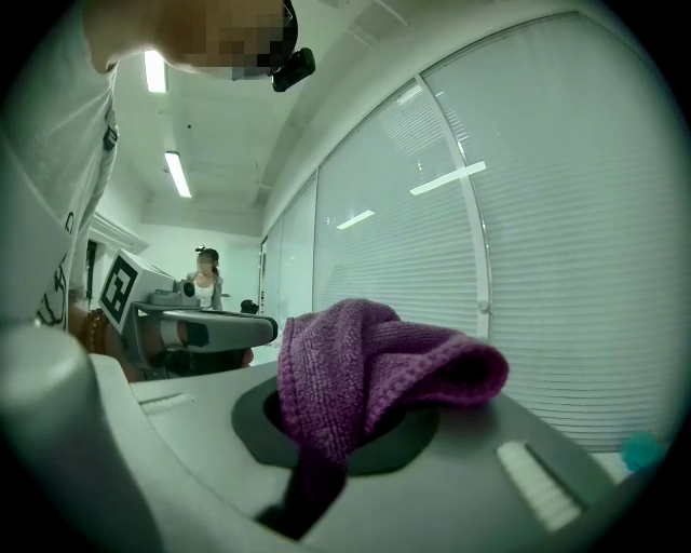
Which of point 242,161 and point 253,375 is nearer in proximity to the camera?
point 253,375

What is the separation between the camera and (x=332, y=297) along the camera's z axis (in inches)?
43.22

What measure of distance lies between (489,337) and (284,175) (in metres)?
3.251

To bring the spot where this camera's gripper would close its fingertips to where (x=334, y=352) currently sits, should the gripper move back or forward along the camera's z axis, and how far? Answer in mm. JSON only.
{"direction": "back", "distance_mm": 40}

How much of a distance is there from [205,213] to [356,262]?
4307 mm

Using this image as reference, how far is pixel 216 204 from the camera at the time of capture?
130.94 inches

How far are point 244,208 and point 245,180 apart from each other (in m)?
1.016

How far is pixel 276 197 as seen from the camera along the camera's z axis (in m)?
2.864

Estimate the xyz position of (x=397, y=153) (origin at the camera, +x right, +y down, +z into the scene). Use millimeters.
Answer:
(283, -601, 719)

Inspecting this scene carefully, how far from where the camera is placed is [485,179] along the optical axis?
40.3cm

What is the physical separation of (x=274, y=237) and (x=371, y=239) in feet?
7.734

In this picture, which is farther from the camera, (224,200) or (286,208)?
(224,200)

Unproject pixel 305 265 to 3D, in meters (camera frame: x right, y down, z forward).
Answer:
(-0.364, -0.041, 1.515)

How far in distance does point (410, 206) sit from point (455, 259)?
0.303 meters

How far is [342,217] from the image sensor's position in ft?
3.511

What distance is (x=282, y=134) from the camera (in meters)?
2.046

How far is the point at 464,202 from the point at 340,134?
125.0 centimetres

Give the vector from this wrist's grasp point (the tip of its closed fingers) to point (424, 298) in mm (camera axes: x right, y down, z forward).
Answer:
(322, 60, 478)

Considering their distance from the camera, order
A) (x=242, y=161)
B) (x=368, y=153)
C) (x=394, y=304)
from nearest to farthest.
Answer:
(x=394, y=304)
(x=368, y=153)
(x=242, y=161)

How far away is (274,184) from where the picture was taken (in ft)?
10.566

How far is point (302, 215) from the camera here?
1699 mm

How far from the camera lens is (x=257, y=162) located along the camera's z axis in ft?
8.207

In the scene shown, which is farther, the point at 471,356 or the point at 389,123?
the point at 389,123

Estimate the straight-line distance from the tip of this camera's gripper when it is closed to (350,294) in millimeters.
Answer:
845

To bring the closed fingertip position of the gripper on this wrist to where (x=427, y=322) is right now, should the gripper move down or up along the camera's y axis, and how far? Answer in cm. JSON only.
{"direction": "down", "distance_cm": 15.0}

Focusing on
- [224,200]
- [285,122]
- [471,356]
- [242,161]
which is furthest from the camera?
[224,200]

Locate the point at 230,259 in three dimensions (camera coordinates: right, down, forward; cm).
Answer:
(-271.9, -23.4, 346.4)
